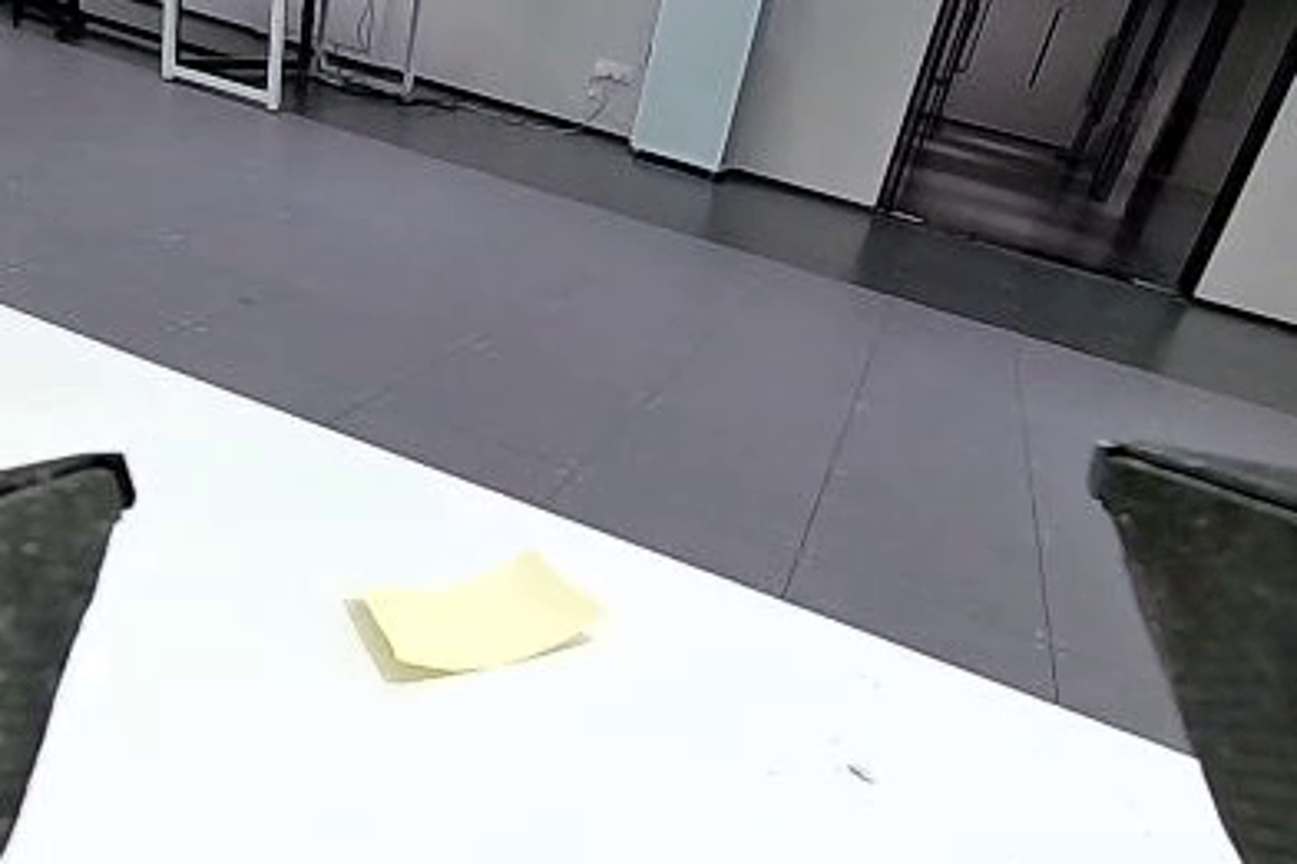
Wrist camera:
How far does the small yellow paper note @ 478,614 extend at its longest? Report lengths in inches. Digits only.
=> 3.6
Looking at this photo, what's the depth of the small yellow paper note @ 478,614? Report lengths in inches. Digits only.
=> 15.7
